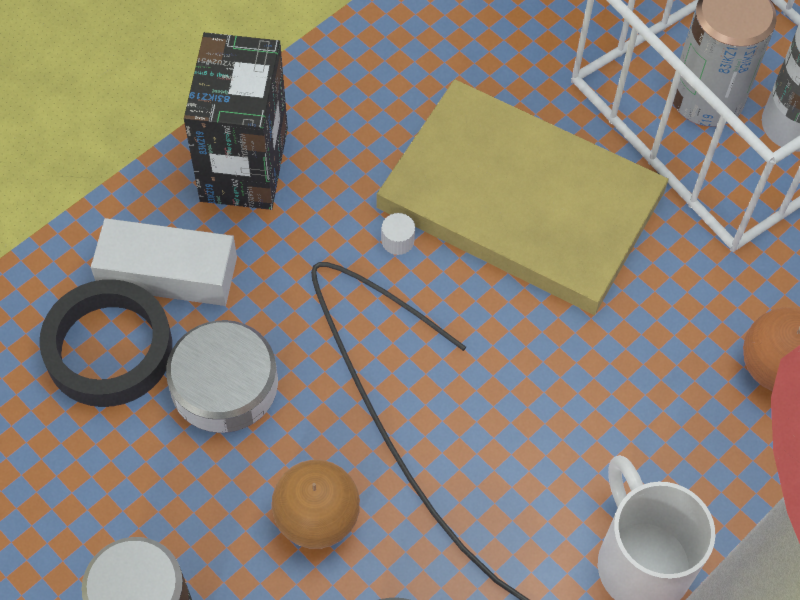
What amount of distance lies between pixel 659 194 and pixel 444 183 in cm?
18.1

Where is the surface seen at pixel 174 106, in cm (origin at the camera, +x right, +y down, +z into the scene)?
(-33.7, -28.9, 217.5)

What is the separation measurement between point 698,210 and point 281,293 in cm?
35.9

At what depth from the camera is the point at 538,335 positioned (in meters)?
1.19

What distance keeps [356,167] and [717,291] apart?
323 millimetres

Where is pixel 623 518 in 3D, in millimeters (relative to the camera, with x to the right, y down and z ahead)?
(165, 162, 1078)

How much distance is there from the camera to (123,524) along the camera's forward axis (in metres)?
1.10

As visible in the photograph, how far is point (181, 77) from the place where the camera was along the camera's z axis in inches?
86.62

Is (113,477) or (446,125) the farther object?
(446,125)

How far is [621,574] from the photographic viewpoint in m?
1.04

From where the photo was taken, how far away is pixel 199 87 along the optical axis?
1143 mm

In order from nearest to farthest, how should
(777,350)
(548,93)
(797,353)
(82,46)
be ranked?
(797,353) < (777,350) < (548,93) < (82,46)

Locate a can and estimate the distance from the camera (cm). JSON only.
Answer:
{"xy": [724, 55], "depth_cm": 119.3}

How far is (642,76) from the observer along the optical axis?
4.295 feet

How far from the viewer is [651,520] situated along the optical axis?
1.10m

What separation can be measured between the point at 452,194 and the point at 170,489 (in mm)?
337

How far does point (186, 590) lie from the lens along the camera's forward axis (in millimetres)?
985

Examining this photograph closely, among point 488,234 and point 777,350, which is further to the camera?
point 488,234
